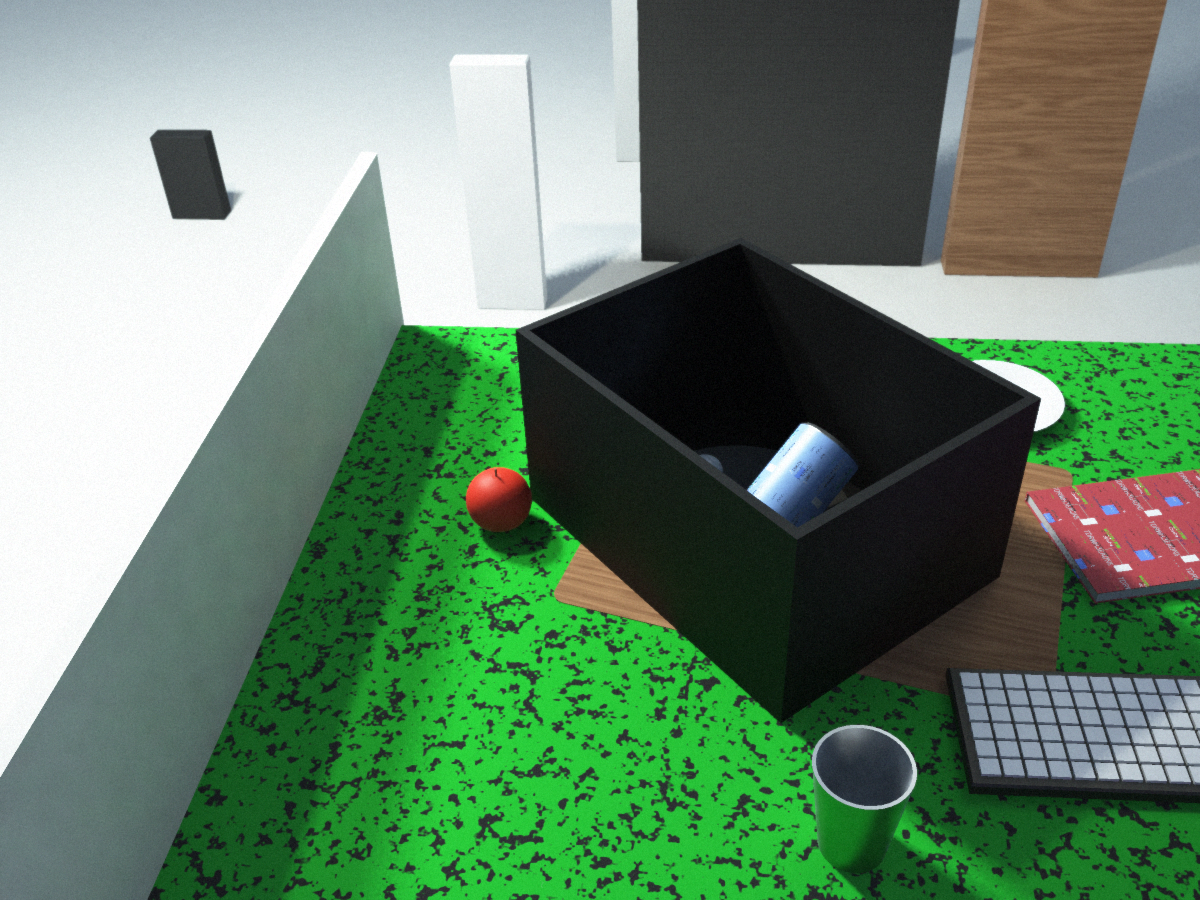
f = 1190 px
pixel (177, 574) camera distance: 38.4 inches
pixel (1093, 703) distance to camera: 41.0 inches
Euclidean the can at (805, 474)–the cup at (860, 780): 13.0 inches
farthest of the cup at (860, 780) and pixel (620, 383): Pixel (620, 383)
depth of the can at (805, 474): 46.5 inches
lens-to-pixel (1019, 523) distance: 49.4 inches
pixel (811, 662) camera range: 40.8 inches
